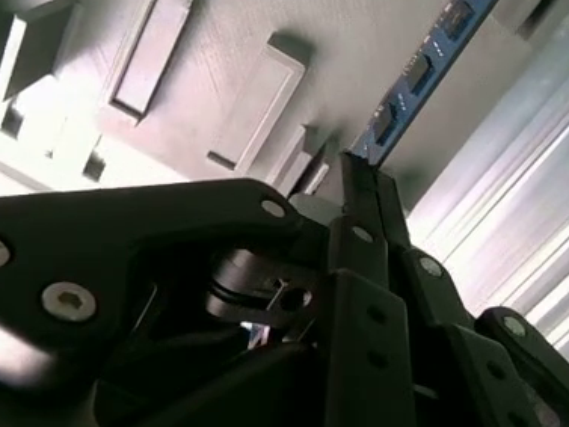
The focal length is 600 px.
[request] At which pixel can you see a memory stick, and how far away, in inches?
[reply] (449, 30), 6 inches
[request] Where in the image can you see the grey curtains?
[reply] Not in view
